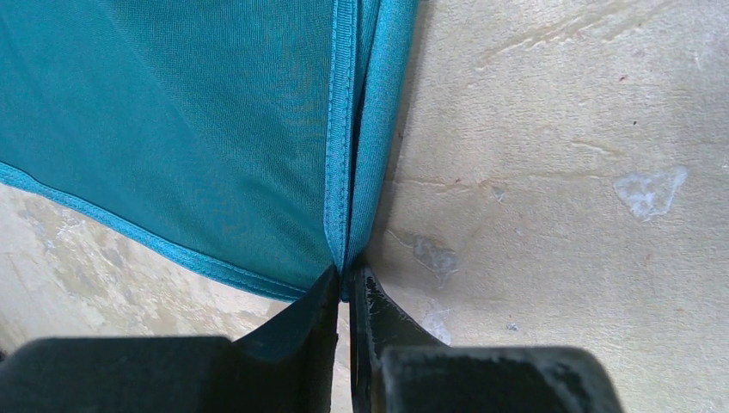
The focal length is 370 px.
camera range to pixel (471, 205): 13 centimeters
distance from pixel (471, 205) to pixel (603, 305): 6 centimeters
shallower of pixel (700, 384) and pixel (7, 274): pixel (700, 384)
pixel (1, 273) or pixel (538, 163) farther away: pixel (1, 273)
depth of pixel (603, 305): 13 centimeters
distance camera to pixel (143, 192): 17 centimeters
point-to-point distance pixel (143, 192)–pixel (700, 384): 23 centimeters
